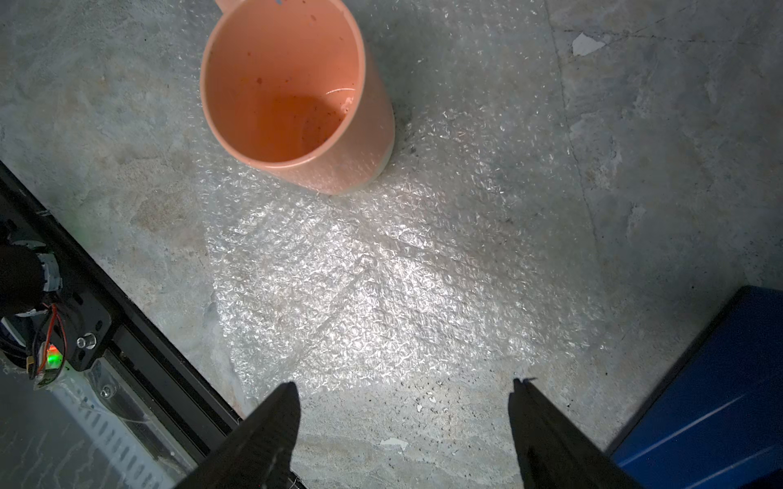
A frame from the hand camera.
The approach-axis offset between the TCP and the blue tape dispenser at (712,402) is 4 cm.
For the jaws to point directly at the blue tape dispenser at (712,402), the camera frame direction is down.
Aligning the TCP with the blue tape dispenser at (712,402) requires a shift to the right.
